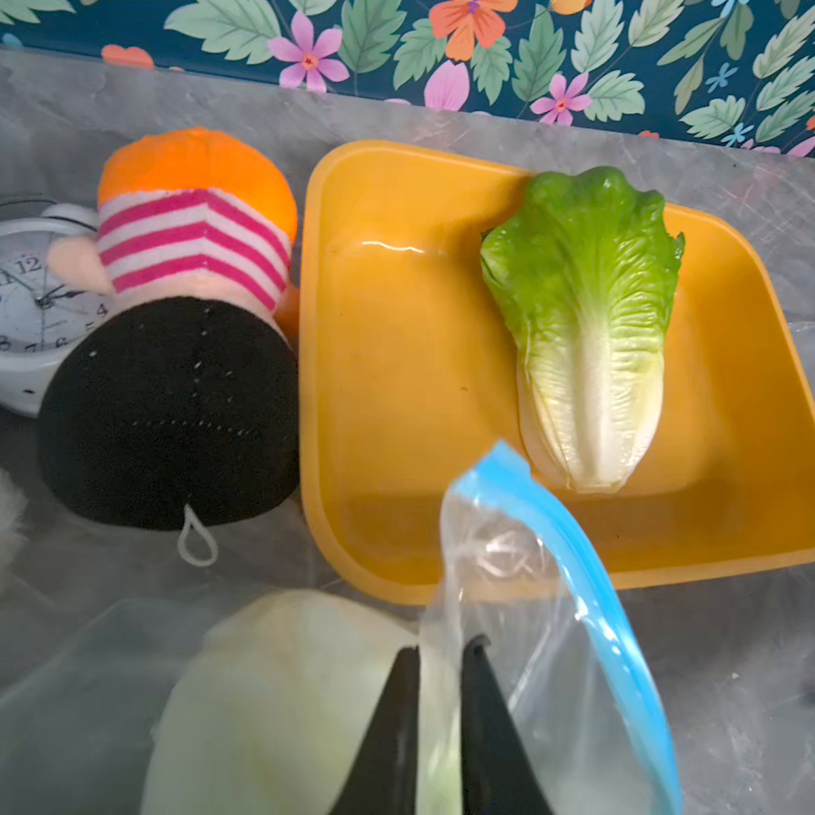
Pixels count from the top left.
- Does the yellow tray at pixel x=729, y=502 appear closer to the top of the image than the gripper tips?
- yes
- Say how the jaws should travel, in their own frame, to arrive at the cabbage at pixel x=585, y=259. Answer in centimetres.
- right by 8.1 centimeters, up by 4.1 centimeters, forward by 21.7 centimeters
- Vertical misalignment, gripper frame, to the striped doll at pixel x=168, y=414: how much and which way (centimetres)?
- up by 0.8 centimeters
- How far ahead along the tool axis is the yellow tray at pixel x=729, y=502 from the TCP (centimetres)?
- 21.9 centimeters
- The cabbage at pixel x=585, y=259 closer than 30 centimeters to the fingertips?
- yes
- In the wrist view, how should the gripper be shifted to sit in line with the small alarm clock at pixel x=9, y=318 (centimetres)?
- left by 20.2 centimeters, up by 2.9 centimeters
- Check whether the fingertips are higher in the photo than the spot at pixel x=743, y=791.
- yes
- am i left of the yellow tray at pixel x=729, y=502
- yes
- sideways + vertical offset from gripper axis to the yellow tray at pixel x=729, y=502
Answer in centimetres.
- right by 21.7 centimeters, down by 12.9 centimeters
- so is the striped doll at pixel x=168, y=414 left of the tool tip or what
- yes
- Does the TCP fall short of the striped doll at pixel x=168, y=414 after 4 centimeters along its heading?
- yes
